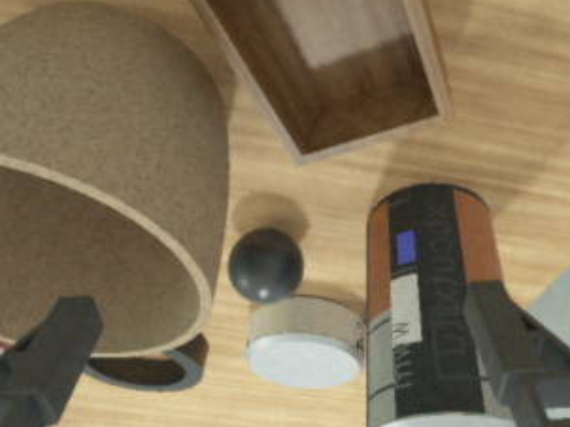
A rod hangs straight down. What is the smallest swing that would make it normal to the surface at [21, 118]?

88 degrees

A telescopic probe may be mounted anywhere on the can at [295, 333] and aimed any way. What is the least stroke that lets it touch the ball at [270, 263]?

3.9 cm

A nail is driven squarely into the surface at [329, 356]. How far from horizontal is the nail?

89 degrees

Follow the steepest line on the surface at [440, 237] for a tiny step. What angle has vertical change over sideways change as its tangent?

90 degrees

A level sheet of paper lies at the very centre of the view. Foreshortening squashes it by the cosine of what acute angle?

49 degrees

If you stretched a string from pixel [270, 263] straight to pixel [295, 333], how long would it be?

7.8 cm

